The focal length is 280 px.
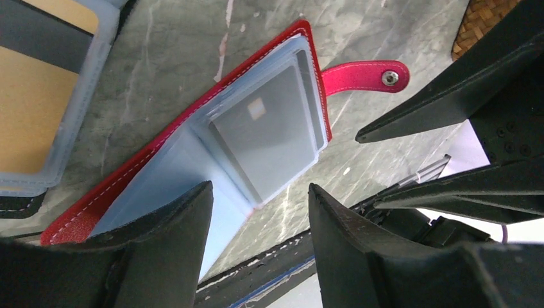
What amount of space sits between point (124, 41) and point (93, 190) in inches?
2.46

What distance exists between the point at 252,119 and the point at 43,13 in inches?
3.54

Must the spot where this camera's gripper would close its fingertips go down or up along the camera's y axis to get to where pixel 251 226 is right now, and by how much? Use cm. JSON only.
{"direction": "down", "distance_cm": 4.0}

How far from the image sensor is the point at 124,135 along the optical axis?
118mm

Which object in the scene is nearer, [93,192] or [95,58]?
[95,58]

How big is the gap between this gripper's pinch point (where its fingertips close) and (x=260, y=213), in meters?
0.081

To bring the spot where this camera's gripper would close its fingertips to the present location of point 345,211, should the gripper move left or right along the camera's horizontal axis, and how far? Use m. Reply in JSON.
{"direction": "right", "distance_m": 0.034}

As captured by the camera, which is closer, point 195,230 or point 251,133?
point 195,230

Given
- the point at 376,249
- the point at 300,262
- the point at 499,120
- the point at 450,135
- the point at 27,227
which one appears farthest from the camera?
the point at 450,135

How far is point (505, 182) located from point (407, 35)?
0.491 ft

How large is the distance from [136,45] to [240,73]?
4.8 cm

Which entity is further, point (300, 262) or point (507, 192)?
point (300, 262)

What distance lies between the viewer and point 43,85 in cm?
7.9

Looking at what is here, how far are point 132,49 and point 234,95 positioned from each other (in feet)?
0.151

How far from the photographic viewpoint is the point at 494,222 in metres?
0.158

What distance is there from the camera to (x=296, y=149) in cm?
18.5

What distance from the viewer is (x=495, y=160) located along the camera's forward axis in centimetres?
16.6

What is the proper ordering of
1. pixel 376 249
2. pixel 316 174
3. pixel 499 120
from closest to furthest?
pixel 376 249 < pixel 499 120 < pixel 316 174

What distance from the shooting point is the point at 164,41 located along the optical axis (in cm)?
10.7

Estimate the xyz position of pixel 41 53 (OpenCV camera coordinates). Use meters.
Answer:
(-0.063, -0.028, 0.075)

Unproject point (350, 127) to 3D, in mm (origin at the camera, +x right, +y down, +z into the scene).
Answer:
(70, -25, 245)

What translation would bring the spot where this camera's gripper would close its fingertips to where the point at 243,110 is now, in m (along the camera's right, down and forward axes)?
(-0.008, -0.040, -0.012)

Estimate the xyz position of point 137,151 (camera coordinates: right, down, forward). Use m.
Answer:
(-0.061, -0.002, 0.125)

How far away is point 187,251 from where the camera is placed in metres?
0.104

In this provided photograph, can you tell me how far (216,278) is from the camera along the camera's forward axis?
237 millimetres

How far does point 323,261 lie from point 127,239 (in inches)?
2.72

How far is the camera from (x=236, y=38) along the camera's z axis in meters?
0.127
